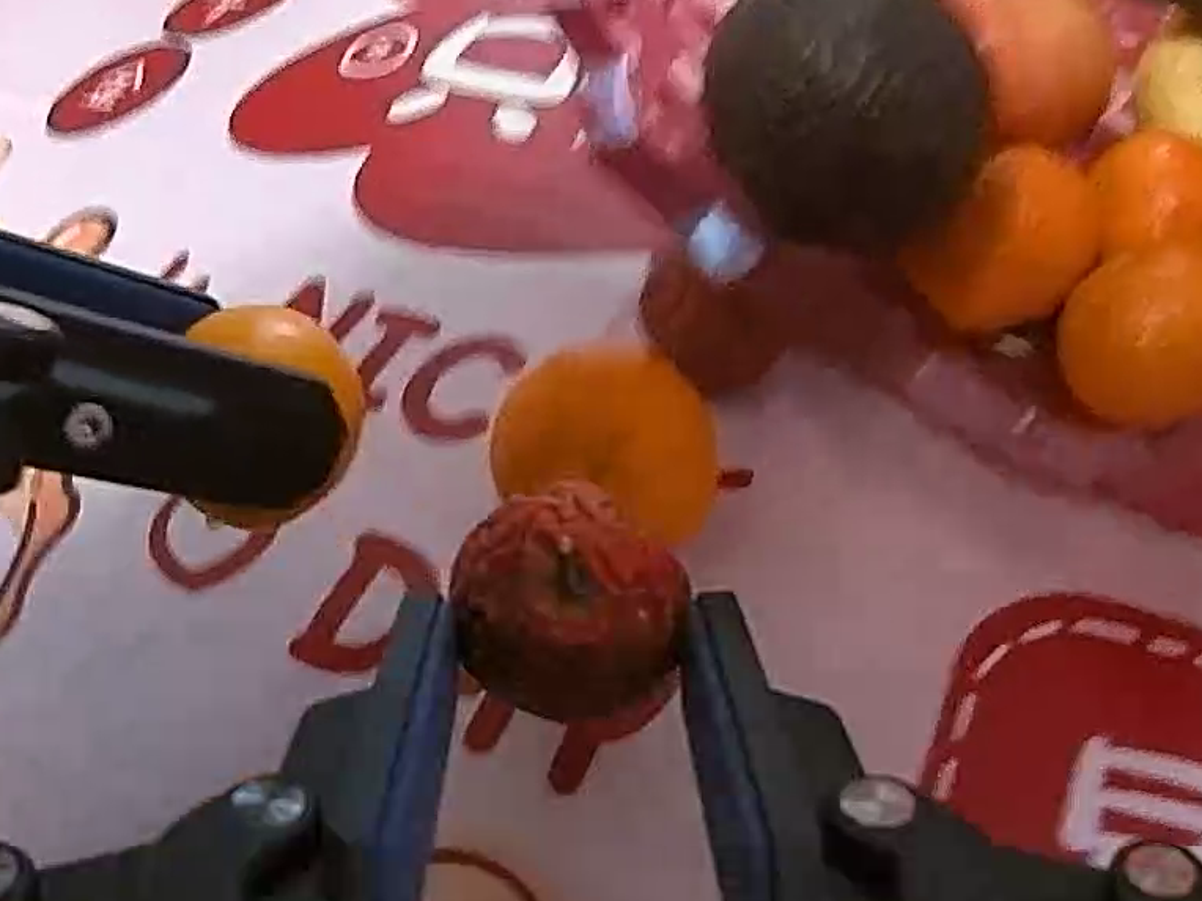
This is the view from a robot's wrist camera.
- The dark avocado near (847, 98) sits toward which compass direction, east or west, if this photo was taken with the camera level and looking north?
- east
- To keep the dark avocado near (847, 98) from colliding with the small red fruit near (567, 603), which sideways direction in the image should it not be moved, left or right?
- left
